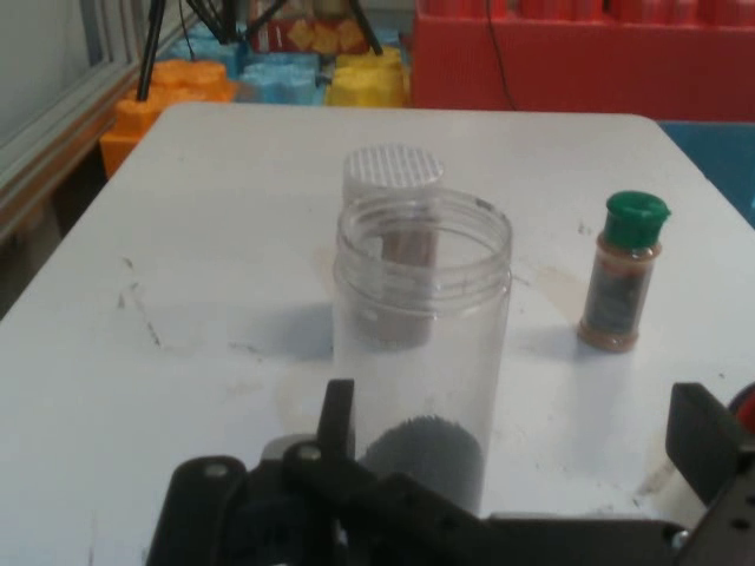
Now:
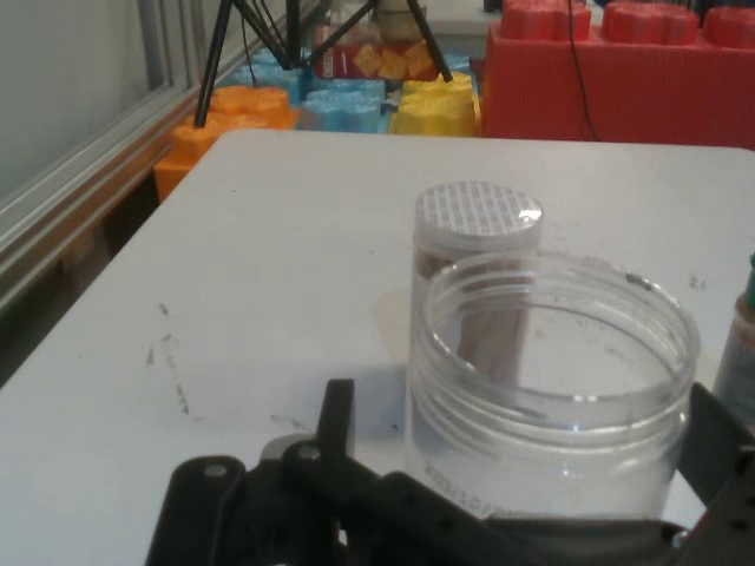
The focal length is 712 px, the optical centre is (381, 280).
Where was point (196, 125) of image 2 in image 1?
[138, 99]
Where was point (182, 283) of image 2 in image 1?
[142, 241]
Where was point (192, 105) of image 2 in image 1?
[133, 80]
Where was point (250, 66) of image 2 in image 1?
[187, 40]
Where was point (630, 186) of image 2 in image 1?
[536, 150]
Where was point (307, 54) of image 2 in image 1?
[242, 29]
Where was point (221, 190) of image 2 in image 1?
[170, 159]
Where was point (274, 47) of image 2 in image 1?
[209, 21]
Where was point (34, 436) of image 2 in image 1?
[28, 367]
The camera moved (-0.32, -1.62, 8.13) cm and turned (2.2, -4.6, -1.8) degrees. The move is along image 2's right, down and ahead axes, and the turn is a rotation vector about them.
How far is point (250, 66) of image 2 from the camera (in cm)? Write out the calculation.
Match in image 1: (187, 40)
Lens distortion: small
Corrected for the turn = (187, 40) rotated by (-2.2, 4.6, 1.8) degrees = (256, 69)
Shift in x = 256 - 250 = 6 px, too small to triangulate
Estimated depth: about 108.9 cm
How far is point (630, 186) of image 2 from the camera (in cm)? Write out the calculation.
Match in image 1: (536, 150)
Lens distortion: small
Corrected for the turn = (536, 150) rotated by (-2.2, 4.6, 1.8) degrees = (600, 182)
Shift in x = 600 - 630 = -30 px
Pixels from centre = 600 - 381 = 219 px
Depth = (focal length * move right - pixels from centre * move ahead) / shift = (712 * (-0.32) - 219 * 8.13) / (-30) = (-227.84 - 1780.47) / (-30) = -2008.31 / (-30) = 66.9 cm
